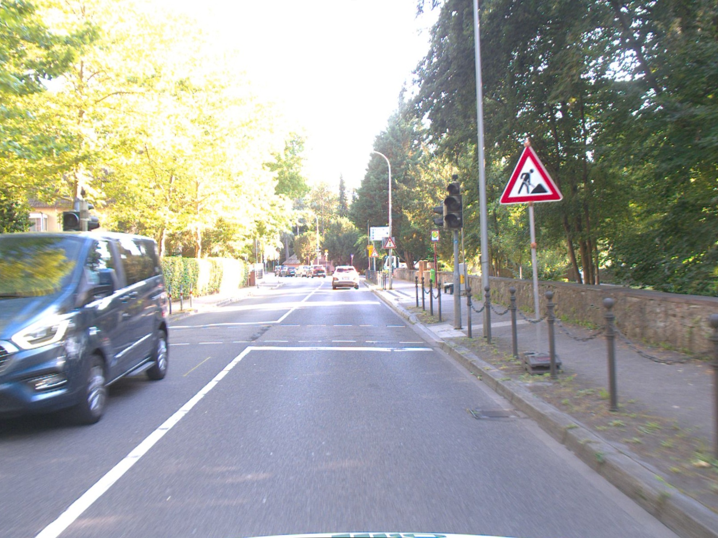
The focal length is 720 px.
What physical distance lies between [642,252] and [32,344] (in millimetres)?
15219

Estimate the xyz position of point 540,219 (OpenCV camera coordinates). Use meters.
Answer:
(6.35, -1.66, 25.40)

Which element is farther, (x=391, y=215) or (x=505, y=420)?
(x=391, y=215)

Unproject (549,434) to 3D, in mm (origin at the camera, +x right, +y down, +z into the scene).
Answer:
(1801, 1490, 6878)

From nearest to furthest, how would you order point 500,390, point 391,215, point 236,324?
point 500,390 → point 236,324 → point 391,215

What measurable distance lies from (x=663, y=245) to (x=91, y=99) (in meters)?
20.8

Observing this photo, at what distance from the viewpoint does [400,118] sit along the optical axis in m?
18.2

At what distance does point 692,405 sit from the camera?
7215mm

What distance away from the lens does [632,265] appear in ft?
59.0

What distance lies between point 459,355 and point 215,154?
26.2 metres

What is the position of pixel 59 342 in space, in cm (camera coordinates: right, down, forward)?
(-297, 70, 716)

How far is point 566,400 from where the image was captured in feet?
25.7

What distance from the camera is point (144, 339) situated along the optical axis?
9332 mm

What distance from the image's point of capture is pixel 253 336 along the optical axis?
16509mm

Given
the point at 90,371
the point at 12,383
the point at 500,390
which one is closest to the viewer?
the point at 12,383

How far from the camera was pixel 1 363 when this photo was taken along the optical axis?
6.91 m

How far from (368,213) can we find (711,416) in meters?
66.5

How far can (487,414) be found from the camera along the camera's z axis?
7.96 m

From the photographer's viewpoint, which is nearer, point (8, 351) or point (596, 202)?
point (8, 351)

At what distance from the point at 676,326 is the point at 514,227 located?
1732 centimetres

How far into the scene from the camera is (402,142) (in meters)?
73.9

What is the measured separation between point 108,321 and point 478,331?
10252 mm

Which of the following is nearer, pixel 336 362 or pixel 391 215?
pixel 336 362
